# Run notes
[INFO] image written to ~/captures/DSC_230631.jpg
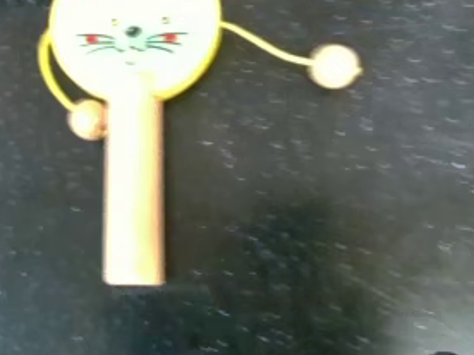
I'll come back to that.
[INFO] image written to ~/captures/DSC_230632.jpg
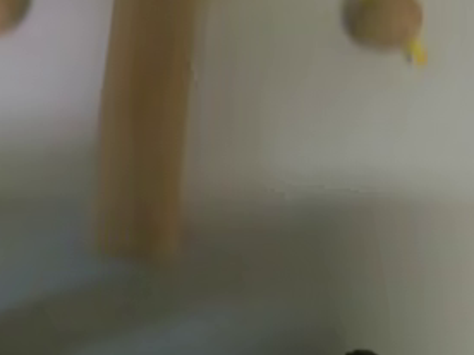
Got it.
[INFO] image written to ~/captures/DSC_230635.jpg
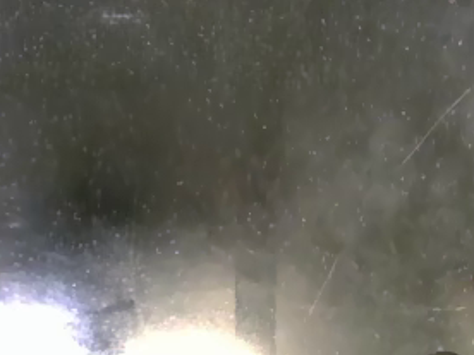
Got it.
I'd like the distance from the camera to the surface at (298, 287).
About 249 mm from the camera.

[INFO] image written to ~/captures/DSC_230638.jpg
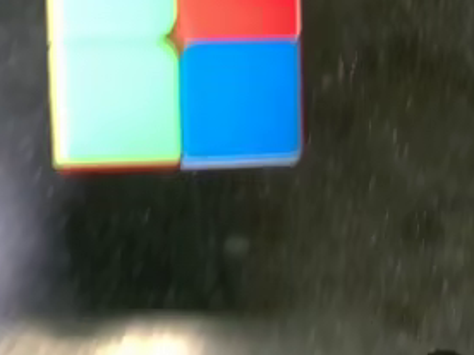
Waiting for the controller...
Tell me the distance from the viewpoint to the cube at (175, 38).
It's about 109 mm away.

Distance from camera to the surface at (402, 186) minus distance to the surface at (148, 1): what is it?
by 66 mm

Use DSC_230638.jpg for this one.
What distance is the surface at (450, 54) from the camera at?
It's roughly 175 mm from the lens.

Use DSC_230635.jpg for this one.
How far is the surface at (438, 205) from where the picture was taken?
The depth is 265 mm.

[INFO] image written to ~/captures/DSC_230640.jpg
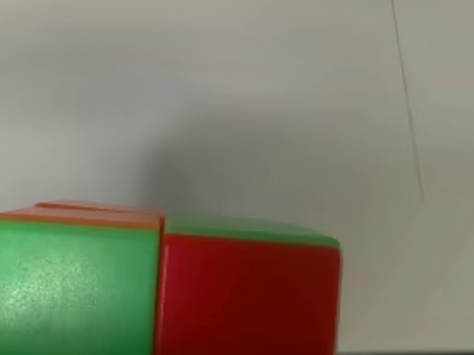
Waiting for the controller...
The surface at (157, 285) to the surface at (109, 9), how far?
154 mm

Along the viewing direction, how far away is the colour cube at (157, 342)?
I'd estimate 77 mm.

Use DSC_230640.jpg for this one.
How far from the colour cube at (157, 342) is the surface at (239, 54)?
Somewhere around 150 mm.

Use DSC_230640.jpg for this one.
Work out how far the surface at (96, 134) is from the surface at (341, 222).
~88 mm

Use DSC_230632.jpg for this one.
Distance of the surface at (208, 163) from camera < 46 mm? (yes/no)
No.

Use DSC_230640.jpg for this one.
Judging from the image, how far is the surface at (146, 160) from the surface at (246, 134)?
About 36 mm.

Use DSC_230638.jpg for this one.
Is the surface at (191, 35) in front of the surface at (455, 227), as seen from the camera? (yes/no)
Yes.

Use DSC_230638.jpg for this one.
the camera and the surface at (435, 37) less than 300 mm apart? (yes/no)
Yes.

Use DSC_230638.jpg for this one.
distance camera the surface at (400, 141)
Roughly 173 mm from the viewpoint.

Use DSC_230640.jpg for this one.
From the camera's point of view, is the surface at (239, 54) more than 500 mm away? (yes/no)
No.

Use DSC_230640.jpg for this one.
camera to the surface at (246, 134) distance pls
Approximately 200 mm.

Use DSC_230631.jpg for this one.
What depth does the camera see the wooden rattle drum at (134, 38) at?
Roughly 159 mm.

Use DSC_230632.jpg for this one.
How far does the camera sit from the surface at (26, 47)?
Approximately 99 mm.

